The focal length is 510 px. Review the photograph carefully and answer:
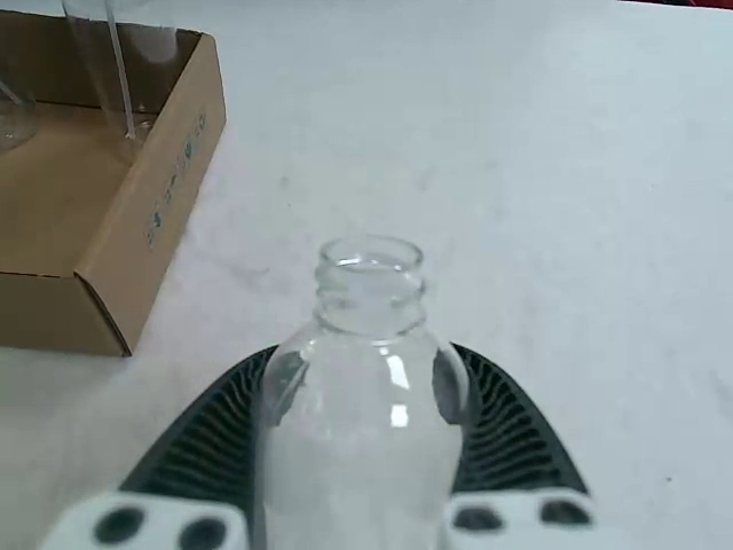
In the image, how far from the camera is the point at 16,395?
0.641ft

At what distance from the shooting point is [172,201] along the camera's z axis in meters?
0.232

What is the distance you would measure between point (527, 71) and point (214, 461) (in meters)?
0.357

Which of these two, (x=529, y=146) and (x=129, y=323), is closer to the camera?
(x=129, y=323)

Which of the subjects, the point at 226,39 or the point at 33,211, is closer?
the point at 33,211

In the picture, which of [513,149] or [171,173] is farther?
[513,149]

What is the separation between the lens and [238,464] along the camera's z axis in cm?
9.1

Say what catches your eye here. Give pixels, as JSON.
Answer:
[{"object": "open bottle", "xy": [369, 299]}]

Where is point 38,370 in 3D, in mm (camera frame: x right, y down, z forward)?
(-133, 37, 202)

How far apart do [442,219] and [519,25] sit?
0.742ft

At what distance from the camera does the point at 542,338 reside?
0.780 ft

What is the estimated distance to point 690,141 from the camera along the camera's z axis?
0.339m

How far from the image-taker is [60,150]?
27.1cm

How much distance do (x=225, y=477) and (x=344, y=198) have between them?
0.202 metres

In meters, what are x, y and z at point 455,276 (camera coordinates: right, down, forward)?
(0.038, 0.001, 0.254)

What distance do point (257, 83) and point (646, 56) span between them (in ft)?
0.975

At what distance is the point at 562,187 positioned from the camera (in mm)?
300

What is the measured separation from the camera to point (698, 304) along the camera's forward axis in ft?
0.845
